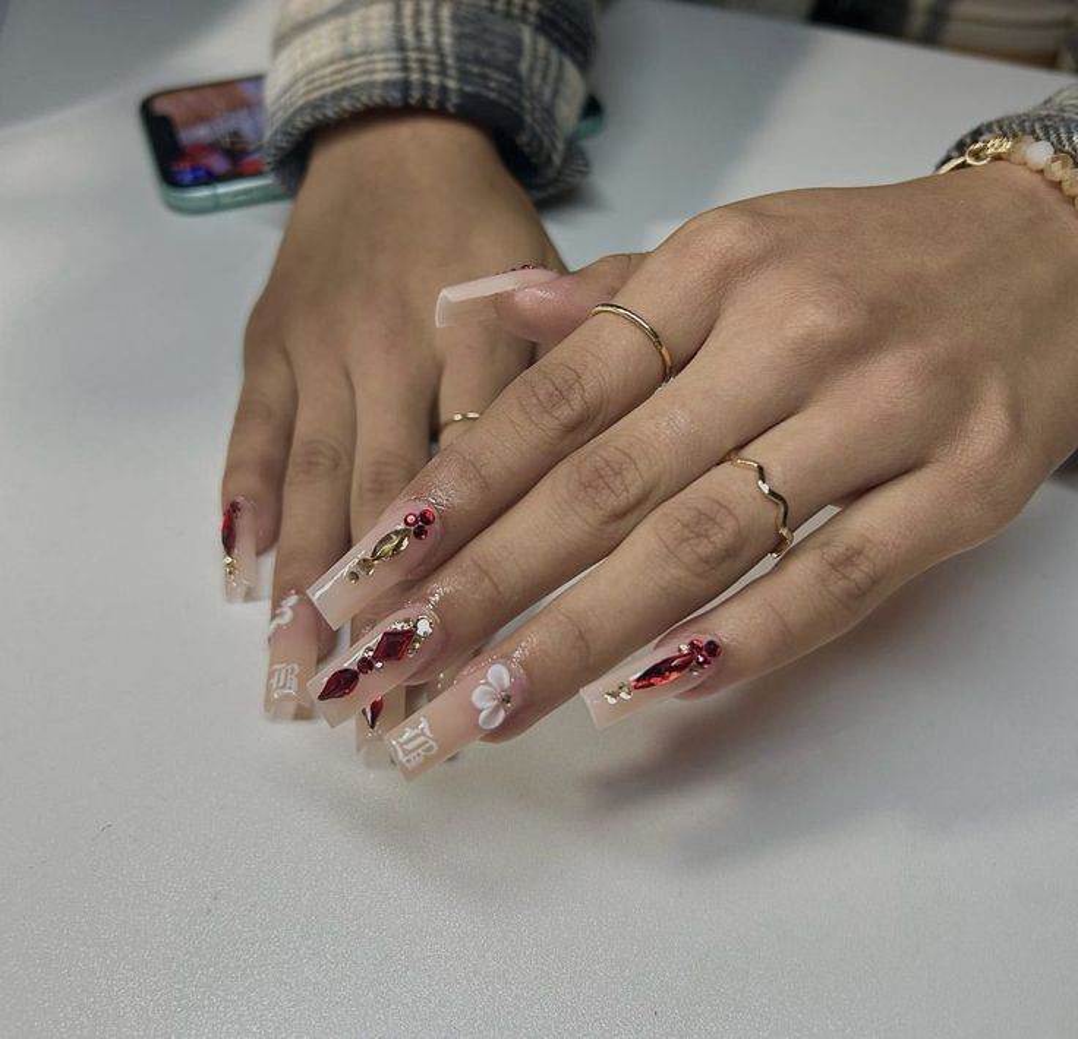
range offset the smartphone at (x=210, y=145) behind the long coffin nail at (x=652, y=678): 16.1 cm.
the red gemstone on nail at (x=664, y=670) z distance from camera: 31.7 cm.
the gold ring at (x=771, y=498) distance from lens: 32.8 cm.
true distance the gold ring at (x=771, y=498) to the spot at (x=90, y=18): 31.5 cm.
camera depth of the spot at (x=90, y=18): 53.7 cm.
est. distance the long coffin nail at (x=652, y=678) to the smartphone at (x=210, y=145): 23.5 cm.
